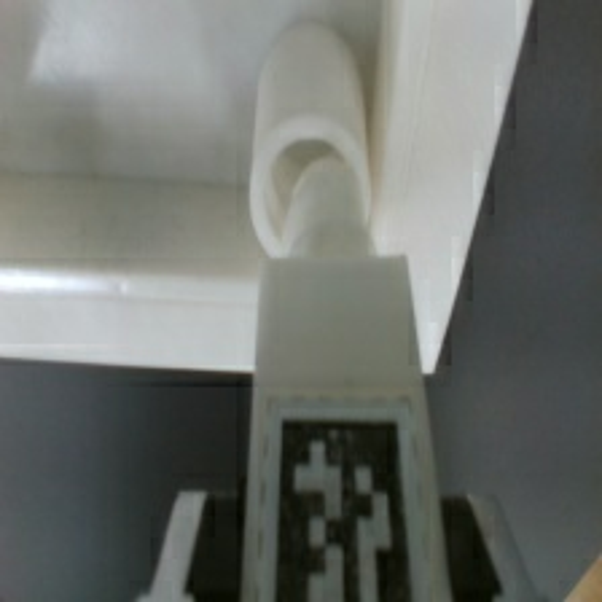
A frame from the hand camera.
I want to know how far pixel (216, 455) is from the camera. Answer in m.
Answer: I'd say 0.23 m.
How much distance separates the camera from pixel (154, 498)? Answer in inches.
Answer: Maybe 10 in.
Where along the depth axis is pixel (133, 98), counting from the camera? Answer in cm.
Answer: Roughly 14 cm.
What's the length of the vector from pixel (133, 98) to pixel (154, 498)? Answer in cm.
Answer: They're about 16 cm apart.
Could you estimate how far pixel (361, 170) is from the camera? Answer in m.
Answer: Somewhere near 0.11 m.
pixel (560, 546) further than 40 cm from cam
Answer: no
